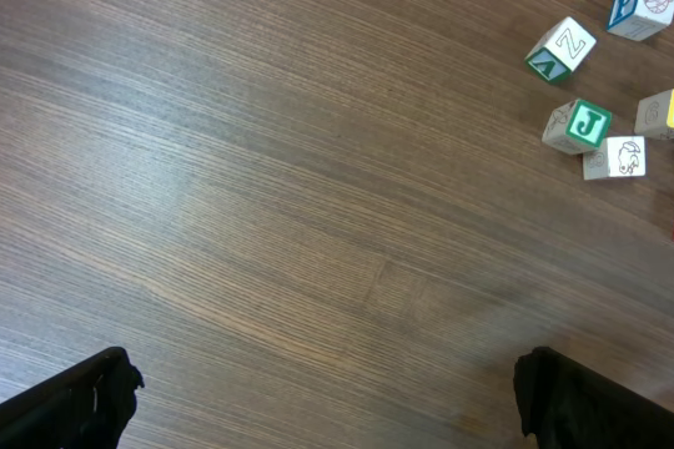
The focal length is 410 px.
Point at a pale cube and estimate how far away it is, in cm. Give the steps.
Pixel: (564, 45)
Opposite edges: (543, 36), (577, 66)
Apparent span = √((577 − 543)² + (66 − 36)²) = 45 px
Actual span ≈ 3.4 cm
Depth = focal length × actual span / apparent span = 410 × 3.4 / 45 = 31.0 cm
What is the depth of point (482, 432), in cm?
33.2
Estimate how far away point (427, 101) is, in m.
0.328
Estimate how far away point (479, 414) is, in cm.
33.2
